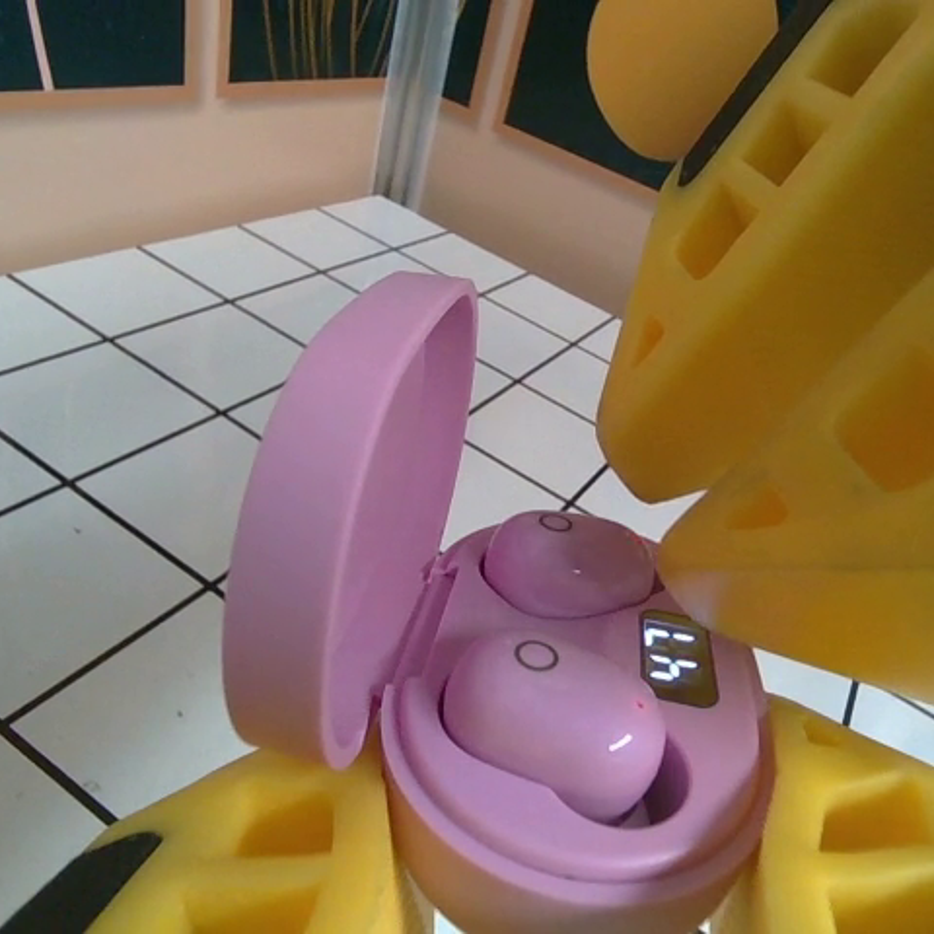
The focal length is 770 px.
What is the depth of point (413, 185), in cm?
84.8
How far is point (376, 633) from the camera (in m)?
0.084
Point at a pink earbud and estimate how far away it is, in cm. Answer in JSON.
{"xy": [541, 709], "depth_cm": 6.8}
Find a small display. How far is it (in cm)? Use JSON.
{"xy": [676, 650], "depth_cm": 8.6}
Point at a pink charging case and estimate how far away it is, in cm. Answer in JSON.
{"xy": [530, 866], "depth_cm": 6.2}
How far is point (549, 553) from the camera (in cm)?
9.4
